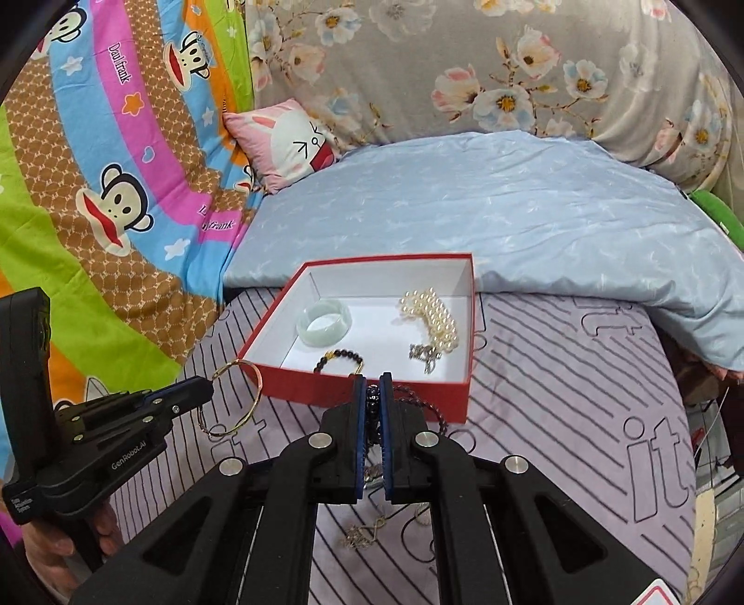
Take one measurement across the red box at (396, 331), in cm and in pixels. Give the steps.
True size ≈ 24.2 cm
Opposite edges: (263, 317), (472, 339)
Apparent size = √((472 − 263)² + (339 − 317)²) = 210 px
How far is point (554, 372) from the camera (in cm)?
24.4
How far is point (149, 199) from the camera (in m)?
0.47
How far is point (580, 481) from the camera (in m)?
0.16
